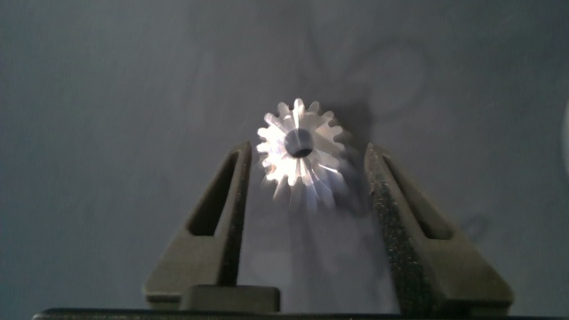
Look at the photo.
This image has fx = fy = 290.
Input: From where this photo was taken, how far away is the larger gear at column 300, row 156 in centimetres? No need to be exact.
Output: 16cm
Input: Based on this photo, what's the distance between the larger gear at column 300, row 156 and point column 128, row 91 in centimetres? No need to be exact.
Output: 14cm
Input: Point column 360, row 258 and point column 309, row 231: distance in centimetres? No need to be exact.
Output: 4cm
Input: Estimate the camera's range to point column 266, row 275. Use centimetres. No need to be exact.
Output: 21cm
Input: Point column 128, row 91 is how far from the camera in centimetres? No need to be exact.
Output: 21cm
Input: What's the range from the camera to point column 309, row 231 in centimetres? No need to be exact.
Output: 21cm
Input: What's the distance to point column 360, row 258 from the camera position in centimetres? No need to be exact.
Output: 20cm
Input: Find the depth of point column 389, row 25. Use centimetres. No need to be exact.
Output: 18cm
